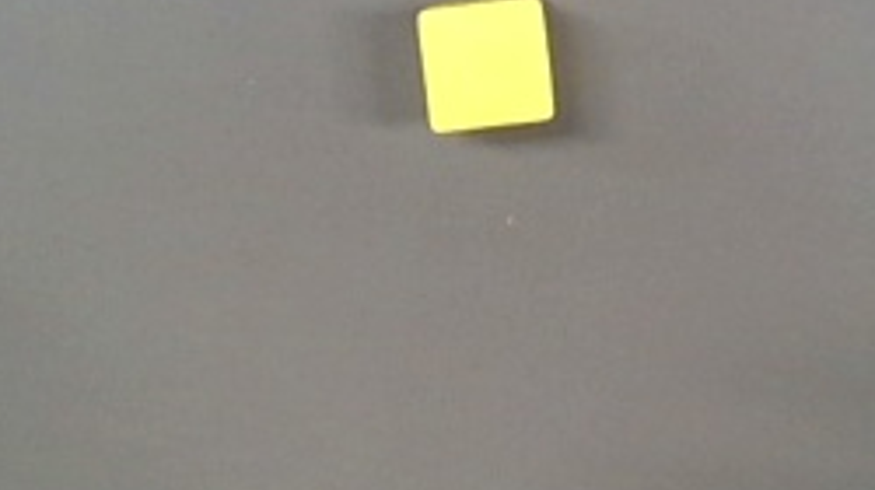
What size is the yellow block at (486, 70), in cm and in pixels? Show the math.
Real size ≈ 5.2 cm
Edges: (479, 0), (493, 129)
Size in pixels = sqrt((493 - 479)^2 + (129 - 0)^2) = 130 px
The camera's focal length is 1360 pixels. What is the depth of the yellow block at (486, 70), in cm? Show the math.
Depth = focal length * real size / size in pixels = 1360 * 5.2 / 130 = 54.4 cm
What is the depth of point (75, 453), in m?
0.62
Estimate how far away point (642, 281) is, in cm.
59.4
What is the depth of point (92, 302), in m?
0.61
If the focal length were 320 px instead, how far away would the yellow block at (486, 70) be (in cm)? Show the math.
Depth = focal length * real size / size in pixels = 320 * 5.2 / 130 = 12.8 cm
